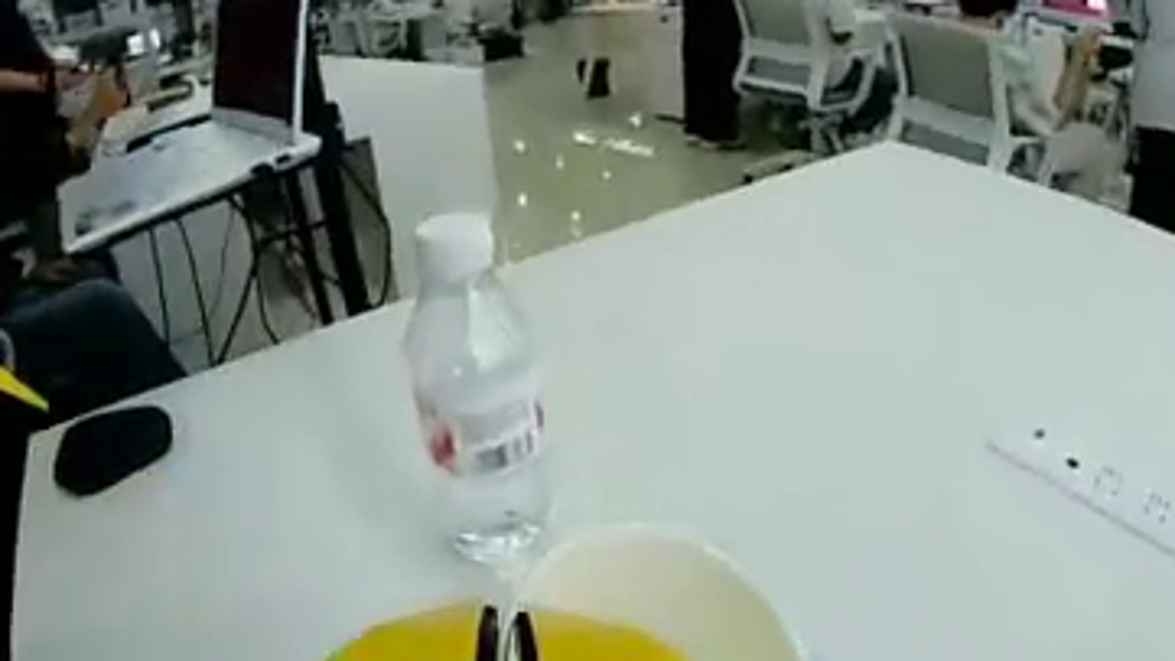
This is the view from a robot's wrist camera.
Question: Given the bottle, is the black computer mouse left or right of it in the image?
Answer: left

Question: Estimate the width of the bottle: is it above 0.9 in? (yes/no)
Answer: yes

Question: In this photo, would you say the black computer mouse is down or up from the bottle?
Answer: down

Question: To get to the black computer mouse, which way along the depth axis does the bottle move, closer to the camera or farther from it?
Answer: farther

